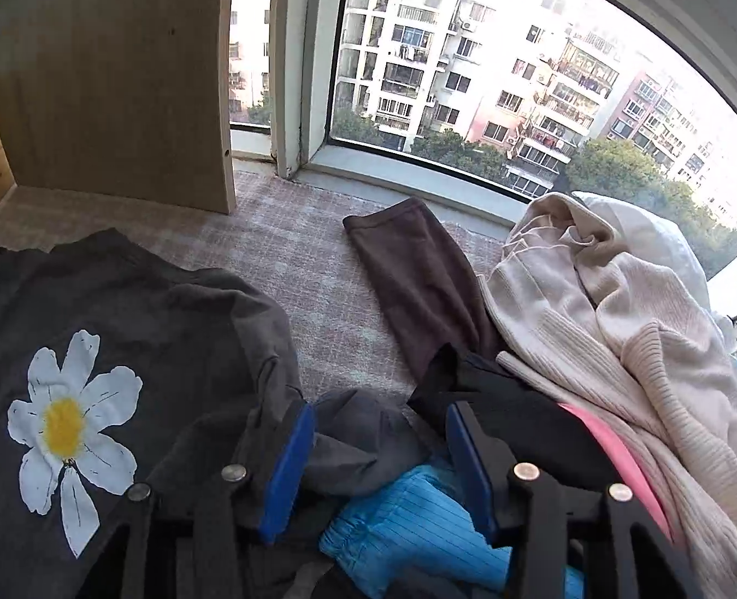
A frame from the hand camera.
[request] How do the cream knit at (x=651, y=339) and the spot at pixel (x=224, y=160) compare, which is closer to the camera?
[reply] The cream knit at (x=651, y=339) is closer.
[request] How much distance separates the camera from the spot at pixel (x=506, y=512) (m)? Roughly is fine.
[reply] It's roughly 0.06 metres from the lens.
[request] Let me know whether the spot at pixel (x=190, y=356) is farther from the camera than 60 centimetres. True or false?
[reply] False.
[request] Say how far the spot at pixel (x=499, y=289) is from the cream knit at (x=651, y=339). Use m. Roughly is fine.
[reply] About 0.15 metres, straight-line.
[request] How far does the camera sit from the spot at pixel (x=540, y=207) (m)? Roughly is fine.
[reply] That's 0.33 metres.
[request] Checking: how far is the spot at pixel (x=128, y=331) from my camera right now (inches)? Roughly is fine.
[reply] The depth is 10 inches.
